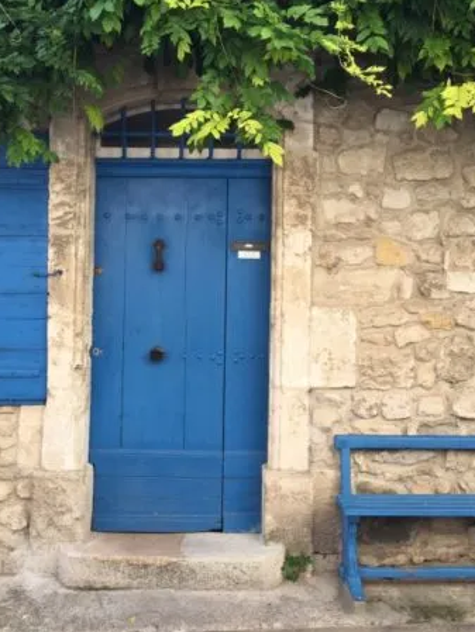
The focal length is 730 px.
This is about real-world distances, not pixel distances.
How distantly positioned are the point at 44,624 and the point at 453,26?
344 cm

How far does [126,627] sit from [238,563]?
2.16ft

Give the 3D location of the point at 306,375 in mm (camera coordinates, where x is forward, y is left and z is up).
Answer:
(3982, -377, -321)

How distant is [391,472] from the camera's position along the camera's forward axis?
13.2 feet

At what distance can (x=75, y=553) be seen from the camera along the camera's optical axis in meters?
3.86

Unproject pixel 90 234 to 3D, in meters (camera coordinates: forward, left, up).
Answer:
(4.08, 0.83, 0.46)

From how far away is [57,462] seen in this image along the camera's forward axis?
157 inches

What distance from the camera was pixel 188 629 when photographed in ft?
11.5

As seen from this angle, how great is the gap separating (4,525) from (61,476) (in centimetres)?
41

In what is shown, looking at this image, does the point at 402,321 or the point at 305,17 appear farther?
the point at 402,321

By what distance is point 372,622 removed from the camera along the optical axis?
3.55m

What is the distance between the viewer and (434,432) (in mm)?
4038

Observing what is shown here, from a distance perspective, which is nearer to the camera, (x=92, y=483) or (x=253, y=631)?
(x=253, y=631)

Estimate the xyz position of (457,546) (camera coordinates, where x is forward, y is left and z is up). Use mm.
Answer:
(4030, -1200, -1258)

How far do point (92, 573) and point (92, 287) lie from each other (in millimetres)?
1534

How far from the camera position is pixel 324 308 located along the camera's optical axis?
400 cm

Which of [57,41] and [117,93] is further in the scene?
[117,93]

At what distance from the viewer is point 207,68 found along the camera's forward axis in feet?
11.2

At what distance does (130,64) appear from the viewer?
12.8 feet

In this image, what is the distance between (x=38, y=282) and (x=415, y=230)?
2.10 m

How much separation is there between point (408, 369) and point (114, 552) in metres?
1.86
